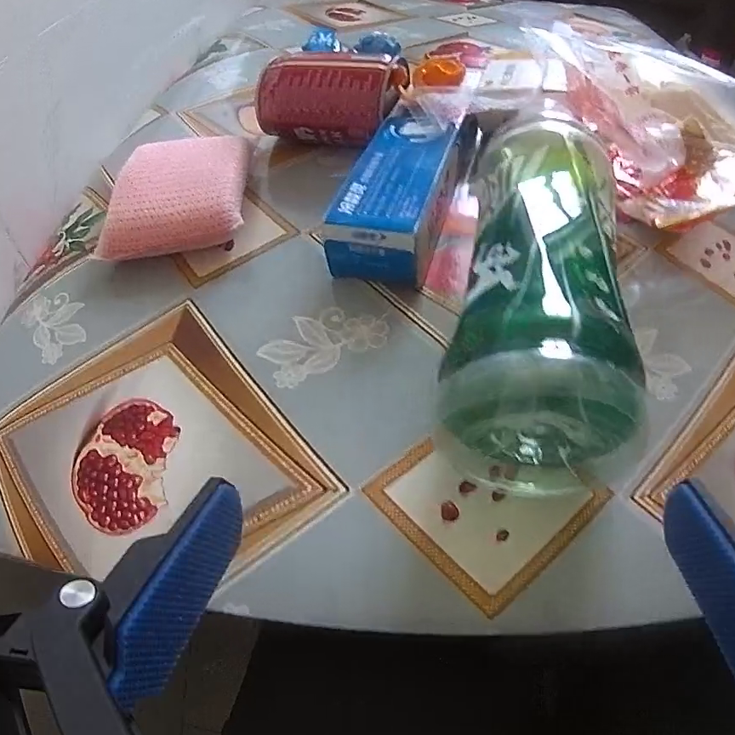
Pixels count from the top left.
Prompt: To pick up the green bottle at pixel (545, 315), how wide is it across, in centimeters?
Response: 5.6 cm wide.

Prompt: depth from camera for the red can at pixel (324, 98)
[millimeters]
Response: Roughly 291 mm from the viewpoint.

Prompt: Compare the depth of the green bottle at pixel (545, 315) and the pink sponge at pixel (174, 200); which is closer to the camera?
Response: It looks like the green bottle is nearer.

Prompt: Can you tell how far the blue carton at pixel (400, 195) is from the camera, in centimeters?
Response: About 24.5 cm from the camera.

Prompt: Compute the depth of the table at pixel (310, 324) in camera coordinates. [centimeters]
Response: Its depth is about 23.5 cm.

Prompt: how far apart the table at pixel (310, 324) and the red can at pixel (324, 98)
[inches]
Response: I'd say 6.0 in.

